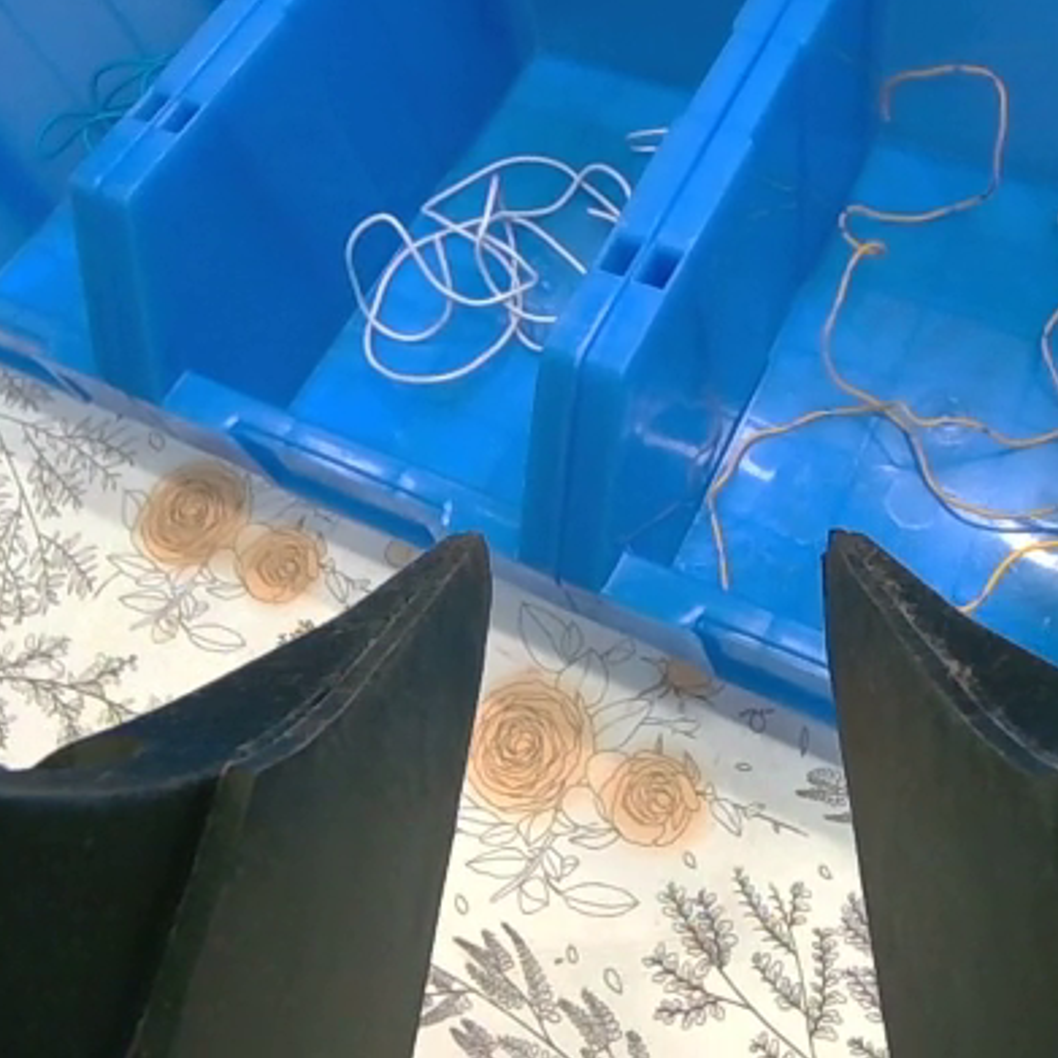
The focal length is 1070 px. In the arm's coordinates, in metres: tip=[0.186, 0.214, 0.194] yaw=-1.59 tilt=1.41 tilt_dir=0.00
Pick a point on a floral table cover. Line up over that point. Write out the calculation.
Floral table cover: at (28, 572)
Where the gripper would land: (735, 807)
Gap right in the picture ≈ -0.241 m
Gap up in the picture ≈ 0.079 m
Picture right, in the arm's axes = (cos(yaw), sin(yaw)) = (cos(-1.59), sin(-1.59)) = (-0.019, -1.000)
Picture up, in the arm's axes = (-sin(yaw), cos(yaw)) = (1.000, -0.019)
Move = gap right × picture right + gap up × picture up = -0.241 × (-0.019, -1.000) + 0.079 × (1.000, -0.019) = (0.084, 0.239) m
New position = tip + move = (0.186, 0.214) + (0.084, 0.239) = (0.270, 0.453) m
Distance to move = √(0.084² + 0.239²) = 0.253 m
Lined up already (within 0.02 m)? 0.253 ≥ 0.02, so no
